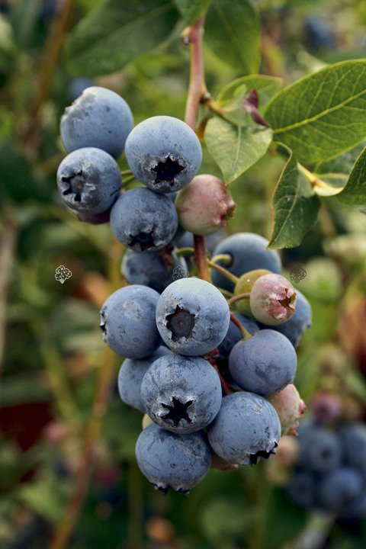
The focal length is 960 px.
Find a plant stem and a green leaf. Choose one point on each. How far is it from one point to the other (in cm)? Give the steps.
Plant stem: pixel (193, 115), depth ≈ 20.5 cm
Green leaf: pixel (293, 207), depth ≈ 20.3 cm
Offset in the image plane ≈ 2.9 cm
Depth offset = 20.5 − 20.3 = 0.2 cm
Distance = √(offset in the image plane² + depth offset²) = √(2.9² + 0.2²) = 2.9 cm
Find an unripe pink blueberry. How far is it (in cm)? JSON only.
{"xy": [204, 205], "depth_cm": 19.4}
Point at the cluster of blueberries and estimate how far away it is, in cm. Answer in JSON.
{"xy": [182, 315], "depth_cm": 17.8}
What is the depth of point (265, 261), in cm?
21.4
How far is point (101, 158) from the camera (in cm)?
19.6
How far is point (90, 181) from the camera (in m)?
0.19
